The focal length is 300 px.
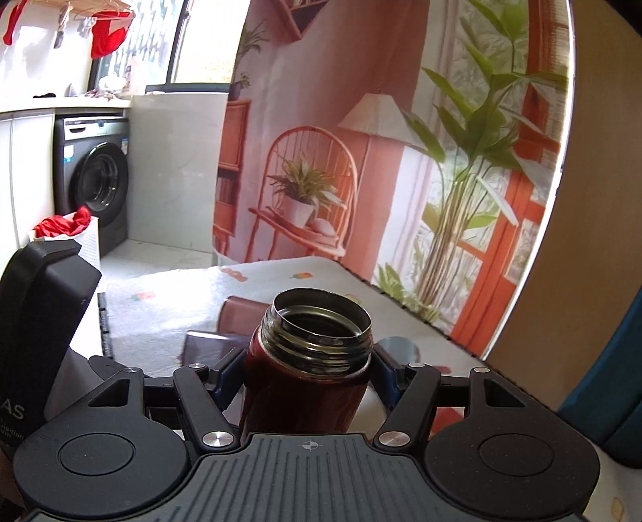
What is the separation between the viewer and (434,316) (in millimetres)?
742

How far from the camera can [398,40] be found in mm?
597

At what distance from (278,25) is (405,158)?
30.63 inches

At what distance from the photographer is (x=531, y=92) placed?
429mm

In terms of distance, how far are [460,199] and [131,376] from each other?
73.1 cm

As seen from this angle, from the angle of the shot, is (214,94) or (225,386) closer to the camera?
(225,386)

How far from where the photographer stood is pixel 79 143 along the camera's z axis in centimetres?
108.5

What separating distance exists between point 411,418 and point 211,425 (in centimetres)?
4.8

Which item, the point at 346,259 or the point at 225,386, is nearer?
the point at 225,386

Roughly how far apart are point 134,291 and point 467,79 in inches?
33.63

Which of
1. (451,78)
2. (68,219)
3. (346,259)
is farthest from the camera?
(68,219)

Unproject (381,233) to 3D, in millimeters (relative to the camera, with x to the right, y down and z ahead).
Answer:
(211, -136, 809)

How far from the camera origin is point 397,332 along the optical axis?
508 millimetres

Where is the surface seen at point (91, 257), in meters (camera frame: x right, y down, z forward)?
(-1.029, -0.118, 1.177)

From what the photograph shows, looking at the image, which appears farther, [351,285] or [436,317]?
[436,317]

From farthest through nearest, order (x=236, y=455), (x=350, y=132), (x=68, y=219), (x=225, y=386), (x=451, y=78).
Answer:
(x=68, y=219) → (x=350, y=132) → (x=451, y=78) → (x=225, y=386) → (x=236, y=455)

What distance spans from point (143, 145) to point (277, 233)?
4.166 ft

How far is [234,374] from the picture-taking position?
0.111 meters

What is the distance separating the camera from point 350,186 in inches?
32.96

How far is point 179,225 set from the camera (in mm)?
1812

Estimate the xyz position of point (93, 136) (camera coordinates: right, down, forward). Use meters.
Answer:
(-1.151, -0.790, 1.188)

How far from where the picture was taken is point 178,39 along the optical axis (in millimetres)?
1364

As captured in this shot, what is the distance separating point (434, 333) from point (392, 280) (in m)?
0.313
